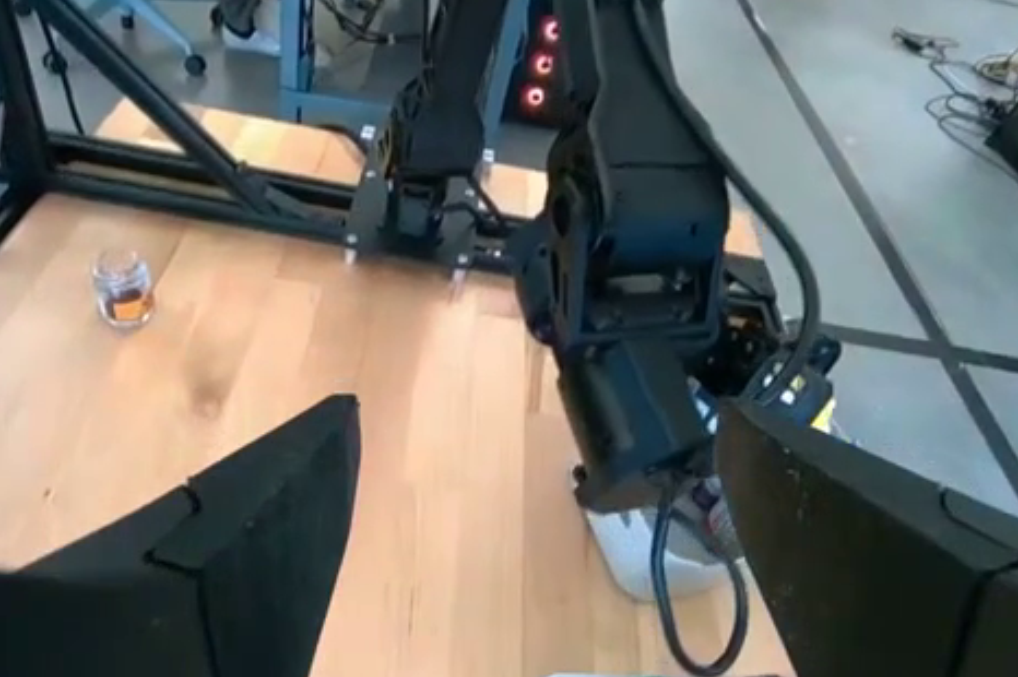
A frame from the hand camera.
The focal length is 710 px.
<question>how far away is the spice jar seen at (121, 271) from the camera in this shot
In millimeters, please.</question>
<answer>roughly 551 mm</answer>
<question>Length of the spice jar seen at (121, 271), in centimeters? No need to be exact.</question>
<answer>roughly 6 cm</answer>
